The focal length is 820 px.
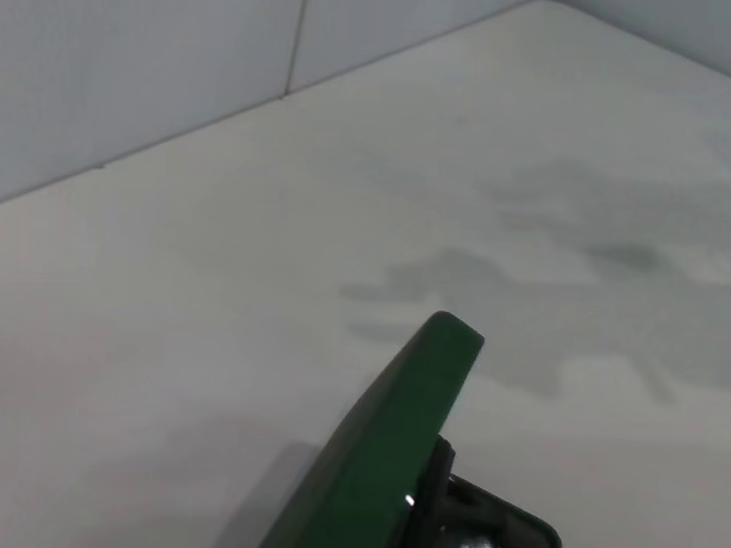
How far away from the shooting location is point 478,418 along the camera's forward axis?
1.128ft

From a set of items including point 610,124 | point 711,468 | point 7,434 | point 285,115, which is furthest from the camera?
point 610,124

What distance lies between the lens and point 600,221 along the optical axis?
473 mm

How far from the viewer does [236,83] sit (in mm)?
439

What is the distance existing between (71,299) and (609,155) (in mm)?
353

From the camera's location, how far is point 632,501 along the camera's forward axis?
0.324m

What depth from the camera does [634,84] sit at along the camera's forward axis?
25.19 inches

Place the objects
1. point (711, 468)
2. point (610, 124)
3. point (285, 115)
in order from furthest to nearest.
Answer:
point (610, 124)
point (285, 115)
point (711, 468)

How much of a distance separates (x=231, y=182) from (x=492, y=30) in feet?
1.071

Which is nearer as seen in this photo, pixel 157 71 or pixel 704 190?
pixel 157 71

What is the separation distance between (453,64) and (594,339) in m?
0.272

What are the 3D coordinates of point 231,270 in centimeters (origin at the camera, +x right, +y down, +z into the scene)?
(-6.1, -0.2, 37.5)

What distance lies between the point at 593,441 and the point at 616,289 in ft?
0.362

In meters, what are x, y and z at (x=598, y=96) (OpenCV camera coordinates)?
(0.167, -0.127, 0.609)

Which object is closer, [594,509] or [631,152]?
[594,509]

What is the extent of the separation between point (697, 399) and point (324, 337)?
0.558 feet

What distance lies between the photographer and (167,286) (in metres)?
0.358

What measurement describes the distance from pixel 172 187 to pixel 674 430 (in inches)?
10.11

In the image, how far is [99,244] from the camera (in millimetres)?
368

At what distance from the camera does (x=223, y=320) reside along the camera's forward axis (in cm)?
35.0

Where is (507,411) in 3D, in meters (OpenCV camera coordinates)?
(0.059, 0.058, 0.348)

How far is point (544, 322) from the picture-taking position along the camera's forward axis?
397mm

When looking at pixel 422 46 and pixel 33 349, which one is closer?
pixel 33 349
